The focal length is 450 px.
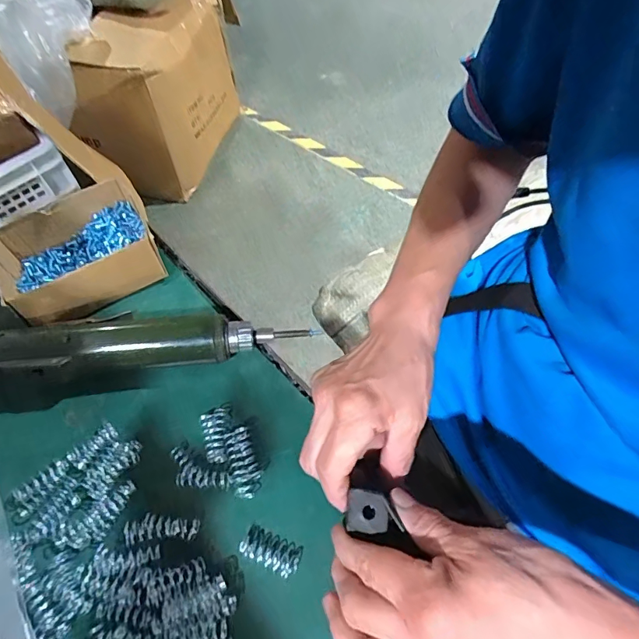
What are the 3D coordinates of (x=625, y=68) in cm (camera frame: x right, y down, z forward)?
(13.4, -11.1, 20.2)

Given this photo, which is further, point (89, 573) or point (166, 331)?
point (166, 331)

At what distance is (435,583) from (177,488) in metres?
0.188

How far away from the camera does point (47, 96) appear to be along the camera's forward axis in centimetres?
90.0

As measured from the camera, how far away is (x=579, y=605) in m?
0.206

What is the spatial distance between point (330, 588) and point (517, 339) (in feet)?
0.708

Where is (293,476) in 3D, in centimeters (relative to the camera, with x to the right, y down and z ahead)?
(-2.0, 11.4, 33.2)

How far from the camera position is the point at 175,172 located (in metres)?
1.257

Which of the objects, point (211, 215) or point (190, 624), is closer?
point (190, 624)

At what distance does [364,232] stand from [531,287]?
0.976m

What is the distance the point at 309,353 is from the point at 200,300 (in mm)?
703

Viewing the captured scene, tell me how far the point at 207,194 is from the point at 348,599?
126.3 centimetres

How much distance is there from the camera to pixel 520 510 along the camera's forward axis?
0.355 m

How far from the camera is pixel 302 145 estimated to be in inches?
57.84

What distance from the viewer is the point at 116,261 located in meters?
0.363

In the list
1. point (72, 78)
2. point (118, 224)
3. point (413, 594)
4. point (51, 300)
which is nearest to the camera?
point (413, 594)

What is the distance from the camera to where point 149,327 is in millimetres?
352

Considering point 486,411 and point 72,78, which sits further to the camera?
point 72,78

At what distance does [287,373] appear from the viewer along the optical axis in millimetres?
380

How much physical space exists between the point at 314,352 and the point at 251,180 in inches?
24.54

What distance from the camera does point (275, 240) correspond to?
51.53 inches

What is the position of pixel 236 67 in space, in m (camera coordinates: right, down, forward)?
(-0.251, -0.768, 1.332)

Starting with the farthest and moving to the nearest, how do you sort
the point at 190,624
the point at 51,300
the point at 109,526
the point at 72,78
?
1. the point at 72,78
2. the point at 51,300
3. the point at 109,526
4. the point at 190,624
